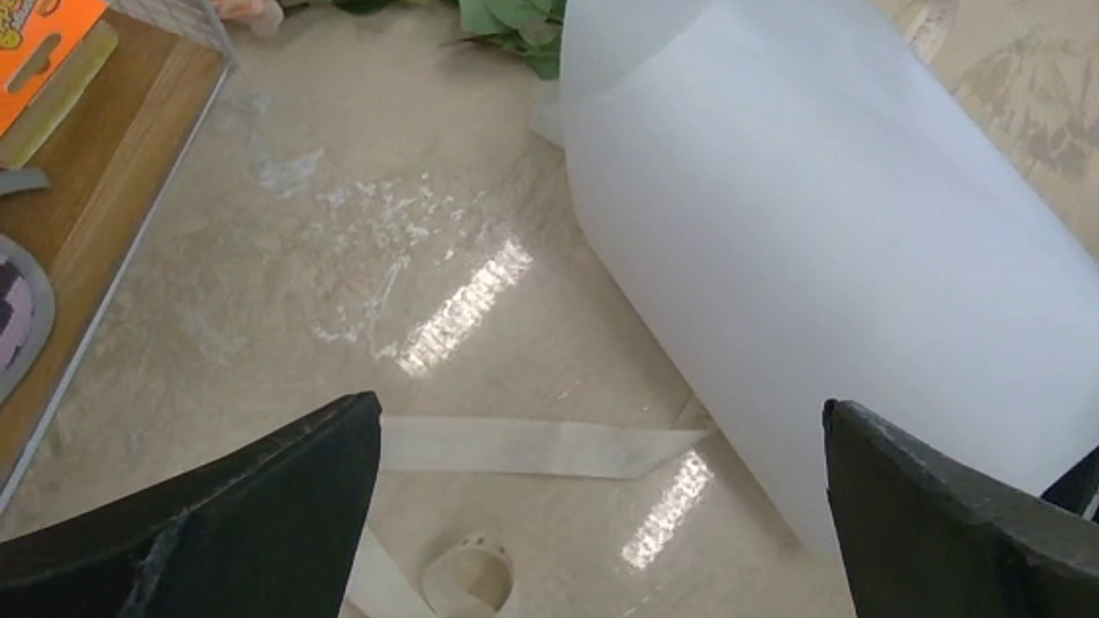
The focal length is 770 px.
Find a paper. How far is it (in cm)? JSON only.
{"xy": [799, 210], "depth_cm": 30.5}
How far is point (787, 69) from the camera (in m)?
0.311
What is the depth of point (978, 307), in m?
0.310
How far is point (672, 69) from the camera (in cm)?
30.4
